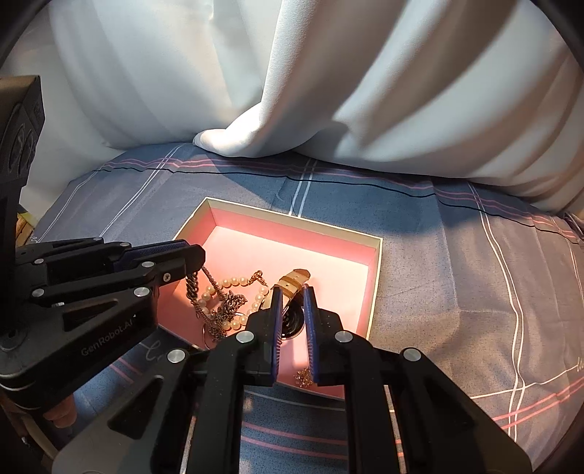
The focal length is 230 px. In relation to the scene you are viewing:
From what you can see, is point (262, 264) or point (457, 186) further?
point (457, 186)

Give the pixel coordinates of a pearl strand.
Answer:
(234, 283)

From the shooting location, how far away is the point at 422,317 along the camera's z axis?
0.603 ft

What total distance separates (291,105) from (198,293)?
0.704 feet

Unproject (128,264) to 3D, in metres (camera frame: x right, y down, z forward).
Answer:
(-0.096, 0.017, 0.106)

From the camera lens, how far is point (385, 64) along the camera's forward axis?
14.4cm

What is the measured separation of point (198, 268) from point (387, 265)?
191mm

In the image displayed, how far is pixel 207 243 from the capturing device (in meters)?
0.262

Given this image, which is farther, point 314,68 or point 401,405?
point 314,68

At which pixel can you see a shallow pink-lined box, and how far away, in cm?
[378,263], 18.7 cm

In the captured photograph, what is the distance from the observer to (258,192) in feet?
1.037

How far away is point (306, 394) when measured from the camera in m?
0.155

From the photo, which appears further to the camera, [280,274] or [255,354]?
[280,274]

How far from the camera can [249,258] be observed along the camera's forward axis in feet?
0.814

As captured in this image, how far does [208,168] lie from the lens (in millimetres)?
370

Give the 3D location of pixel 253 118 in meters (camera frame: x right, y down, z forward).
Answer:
(-0.041, -0.128, 0.220)

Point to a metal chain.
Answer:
(192, 288)

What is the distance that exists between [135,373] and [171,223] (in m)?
0.206

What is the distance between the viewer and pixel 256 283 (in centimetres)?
22.8

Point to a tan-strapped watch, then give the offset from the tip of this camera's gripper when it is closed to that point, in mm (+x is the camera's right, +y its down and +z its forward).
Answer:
(294,279), offset (1, -2, 46)
